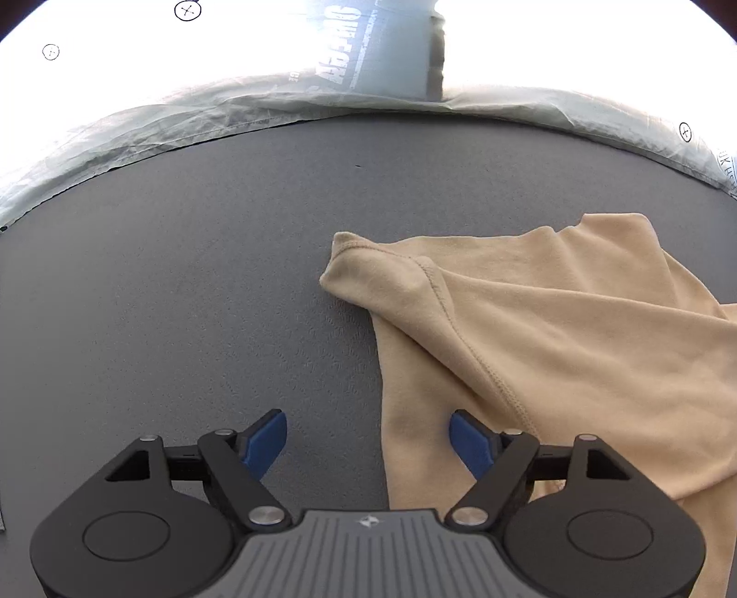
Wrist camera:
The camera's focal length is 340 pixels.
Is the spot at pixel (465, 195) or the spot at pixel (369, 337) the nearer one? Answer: Of the spot at pixel (369, 337) and the spot at pixel (465, 195), the one nearer the lens is the spot at pixel (369, 337).
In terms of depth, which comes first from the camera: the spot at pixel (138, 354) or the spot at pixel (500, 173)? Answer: Looking at the spot at pixel (138, 354) and the spot at pixel (500, 173), the camera sits closer to the spot at pixel (138, 354).
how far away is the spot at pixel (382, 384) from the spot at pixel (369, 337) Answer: As the crow flies, the spot at pixel (369, 337) to the spot at pixel (382, 384) is 3.5 cm.
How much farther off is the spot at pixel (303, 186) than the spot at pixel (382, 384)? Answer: Taking the spot at pixel (382, 384) as the reference, the spot at pixel (303, 186) is farther away by 8.4 cm.
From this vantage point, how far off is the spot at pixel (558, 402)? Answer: Relative to the camera, the spot at pixel (558, 402) sits at a depth of 14.8 cm.
